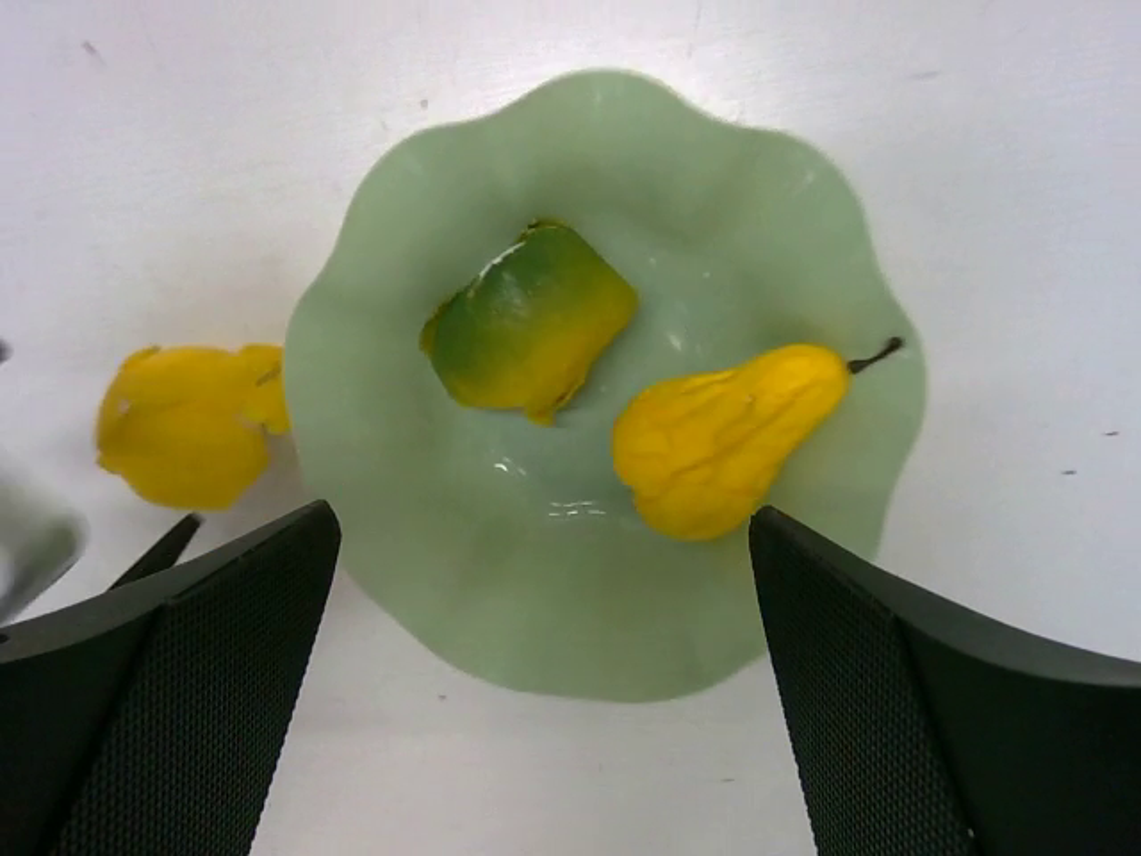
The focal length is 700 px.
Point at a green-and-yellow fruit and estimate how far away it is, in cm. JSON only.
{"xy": [517, 339], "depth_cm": 24.6}
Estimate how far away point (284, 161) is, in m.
0.30
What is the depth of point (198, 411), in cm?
28.0
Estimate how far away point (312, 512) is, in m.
0.14
